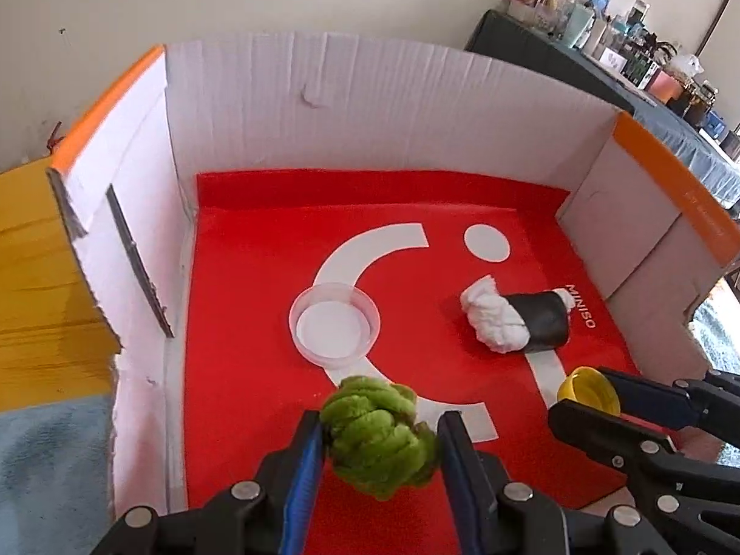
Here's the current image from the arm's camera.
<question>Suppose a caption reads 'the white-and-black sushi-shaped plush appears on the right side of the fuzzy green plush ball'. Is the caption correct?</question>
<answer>Yes</answer>
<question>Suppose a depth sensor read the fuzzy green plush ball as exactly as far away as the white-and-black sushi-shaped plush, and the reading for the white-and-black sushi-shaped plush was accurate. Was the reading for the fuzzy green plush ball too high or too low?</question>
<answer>Too high</answer>
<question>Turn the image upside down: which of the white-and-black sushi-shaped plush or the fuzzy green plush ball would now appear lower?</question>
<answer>The white-and-black sushi-shaped plush</answer>
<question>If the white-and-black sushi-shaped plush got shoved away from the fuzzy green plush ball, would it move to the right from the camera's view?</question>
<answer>Yes</answer>
